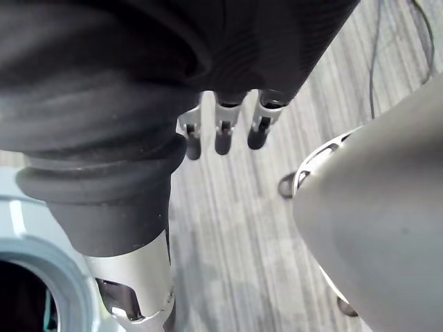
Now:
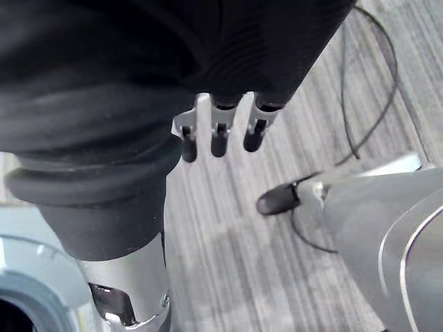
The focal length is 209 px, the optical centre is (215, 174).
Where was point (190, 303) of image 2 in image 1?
[202, 279]
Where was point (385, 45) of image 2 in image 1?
[422, 29]
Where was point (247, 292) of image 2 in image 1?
[261, 270]
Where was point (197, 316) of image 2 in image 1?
[207, 291]
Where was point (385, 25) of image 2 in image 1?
[425, 8]
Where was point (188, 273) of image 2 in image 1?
[201, 250]
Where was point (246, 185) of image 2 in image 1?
[267, 165]
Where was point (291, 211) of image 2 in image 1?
hidden
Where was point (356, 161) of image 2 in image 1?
hidden
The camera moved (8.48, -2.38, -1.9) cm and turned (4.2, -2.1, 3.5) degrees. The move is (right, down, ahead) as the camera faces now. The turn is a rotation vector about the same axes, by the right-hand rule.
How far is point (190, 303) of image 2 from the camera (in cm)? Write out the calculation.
Same point in image 1: (202, 279)
Lens distortion: small
Corrected for the turn = (202, 279) rotated by (-4.2, 2.1, -3.5) degrees = (216, 299)
Shift in x = 216 - 190 = 26 px
Pixels from centre = 216 - 215 = 1 px
Depth = (focal length * move right - pixels from centre * move ahead) / shift = (209 * 8.48 - 1 * (-1.9)) / 26 = (1772.32 - (-1.9)) / 26 = 1774.22 / 26 = 68.2 cm
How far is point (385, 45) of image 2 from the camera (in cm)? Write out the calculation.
Same point in image 1: (422, 29)
Lens distortion: too large to triangulate
Estimated depth ≈ 55.7 cm
